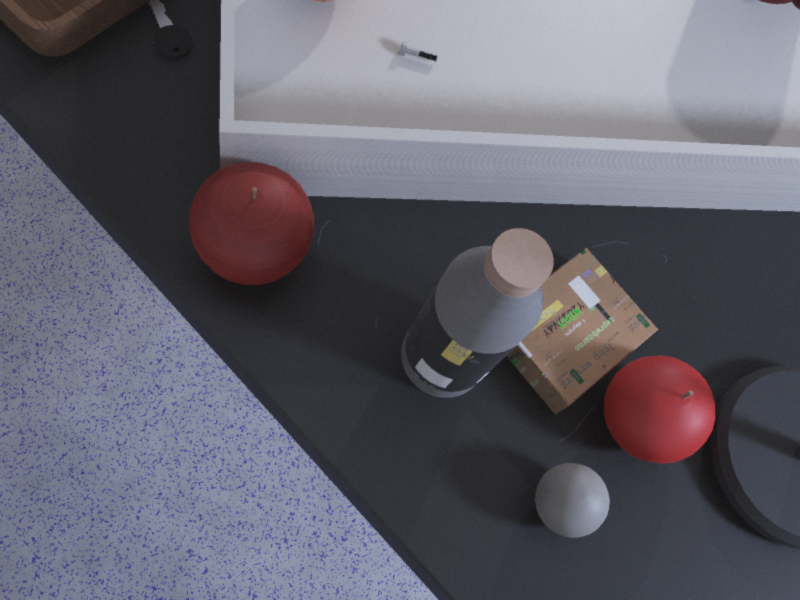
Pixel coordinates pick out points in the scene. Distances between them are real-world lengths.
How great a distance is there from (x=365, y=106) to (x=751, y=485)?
35.4 cm

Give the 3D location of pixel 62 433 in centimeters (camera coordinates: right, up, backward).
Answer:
(-53.8, -21.3, -136.6)

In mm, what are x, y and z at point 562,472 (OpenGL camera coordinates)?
(94, -100, -495)

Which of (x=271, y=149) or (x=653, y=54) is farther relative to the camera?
(x=653, y=54)

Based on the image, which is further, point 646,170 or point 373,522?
point 646,170

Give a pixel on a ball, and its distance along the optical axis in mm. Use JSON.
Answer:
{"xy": [572, 500], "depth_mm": 484}

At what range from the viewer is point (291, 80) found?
1.938ft

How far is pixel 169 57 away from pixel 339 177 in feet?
0.493

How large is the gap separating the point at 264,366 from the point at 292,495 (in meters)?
0.928

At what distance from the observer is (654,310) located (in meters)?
0.584

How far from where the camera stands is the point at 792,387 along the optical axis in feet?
1.847

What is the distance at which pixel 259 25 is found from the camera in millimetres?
602

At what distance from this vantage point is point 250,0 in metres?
0.608

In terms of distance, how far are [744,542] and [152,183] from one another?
43.8 centimetres

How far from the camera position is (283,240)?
488 millimetres

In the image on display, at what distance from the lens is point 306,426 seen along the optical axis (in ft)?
1.679

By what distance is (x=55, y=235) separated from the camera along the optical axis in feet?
4.848

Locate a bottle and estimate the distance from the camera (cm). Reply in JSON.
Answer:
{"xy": [477, 313], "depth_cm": 42.2}

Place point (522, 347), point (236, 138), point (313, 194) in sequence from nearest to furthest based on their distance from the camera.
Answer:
point (236, 138)
point (522, 347)
point (313, 194)
